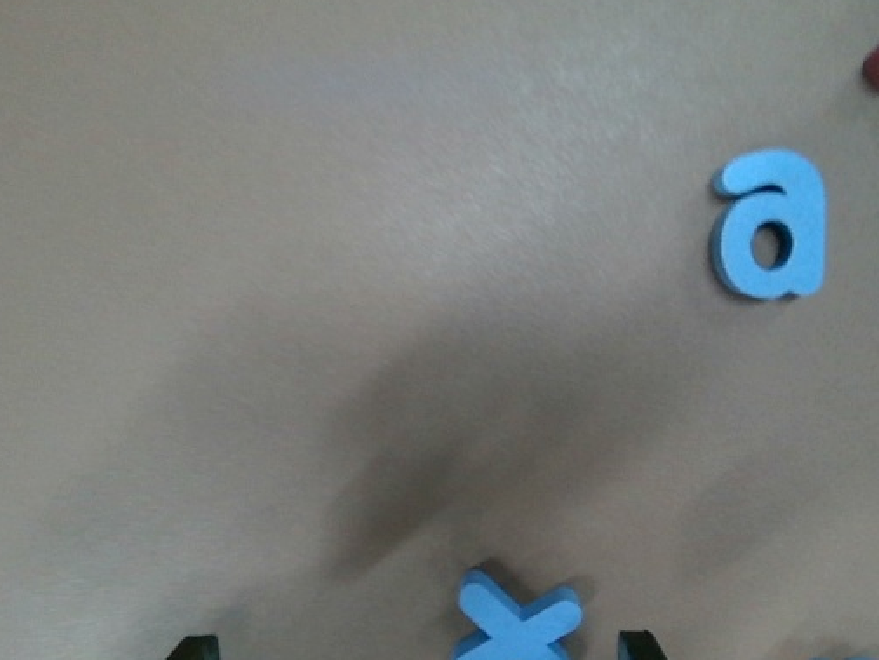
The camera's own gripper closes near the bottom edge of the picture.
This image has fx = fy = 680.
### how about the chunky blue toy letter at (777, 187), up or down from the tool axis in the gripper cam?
up

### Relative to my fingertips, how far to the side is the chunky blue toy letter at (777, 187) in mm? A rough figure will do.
82 right

